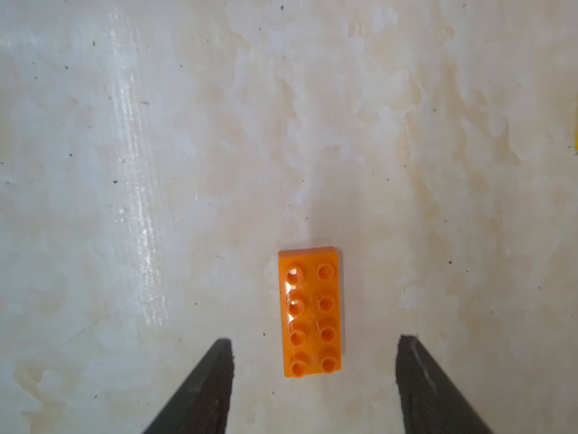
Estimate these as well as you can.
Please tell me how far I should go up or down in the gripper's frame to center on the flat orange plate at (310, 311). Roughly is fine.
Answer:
2 in down
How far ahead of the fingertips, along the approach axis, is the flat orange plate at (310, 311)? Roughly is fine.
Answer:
Approx. 2 in
